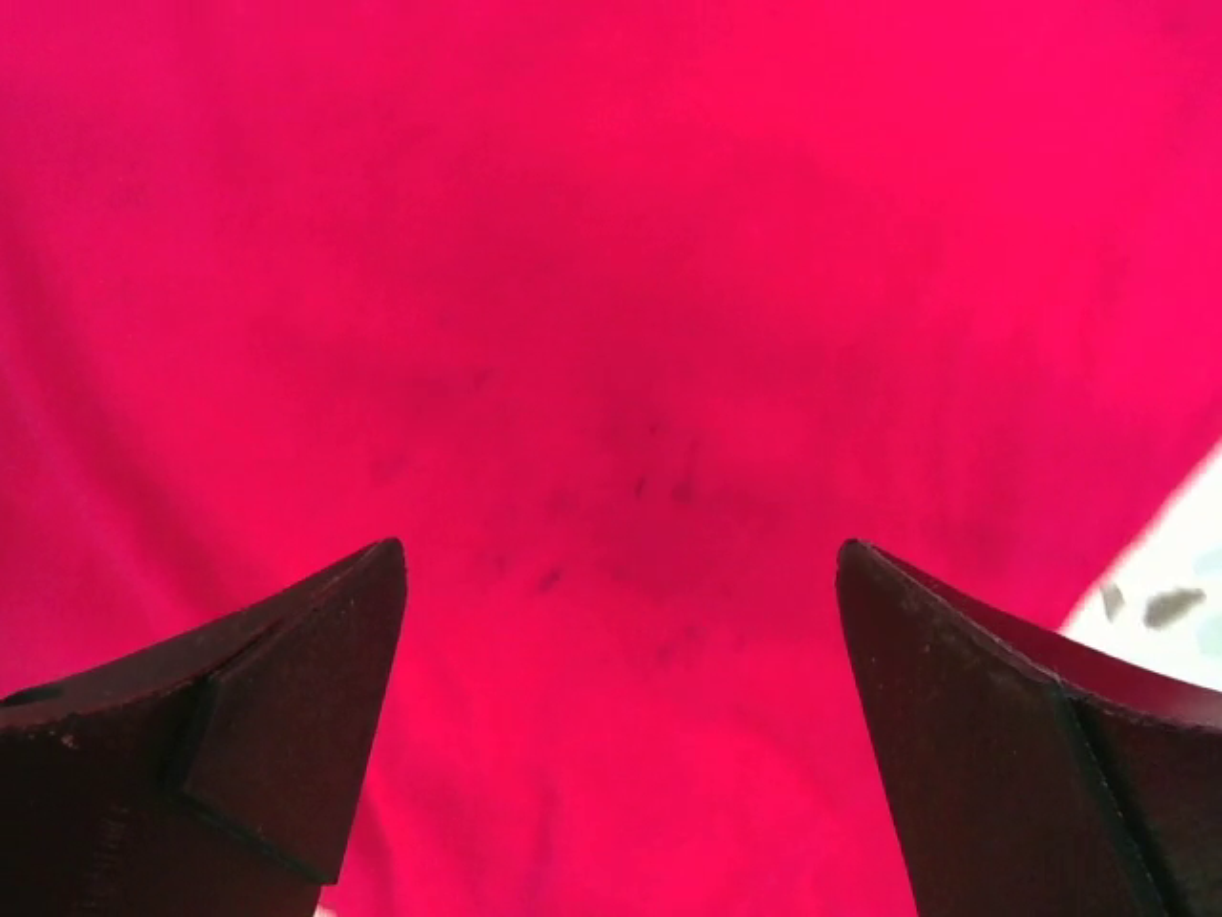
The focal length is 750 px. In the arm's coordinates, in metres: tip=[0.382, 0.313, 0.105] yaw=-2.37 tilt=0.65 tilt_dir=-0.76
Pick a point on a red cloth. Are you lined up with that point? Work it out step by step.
Red cloth: pixel (631, 304)
Spot straight below the gripper: (631, 464)
Gap right in the picture ≈ -0.001 m
Gap up in the picture ≈ 0.048 m
Picture right, in the arm's axes = (cos(yaw), sin(yaw)) = (cos(-2.37), sin(-2.37)) = (-0.717, -0.697)
Picture up, in the arm's axes = (-sin(yaw), cos(yaw)) = (0.697, -0.717)
Move = gap right × picture right + gap up × picture up = -0.001 × (-0.717, -0.697) + 0.048 × (0.697, -0.717) = (0.034, -0.034) m
Goal = tip + move = (0.382, 0.313) + (0.034, -0.034) = (0.416, 0.279) m
Distance to move = √(0.034² + (-0.034)²) = 0.048 m
Lined up (within 0.02 m)? 0.048 ≥ 0.02, so no
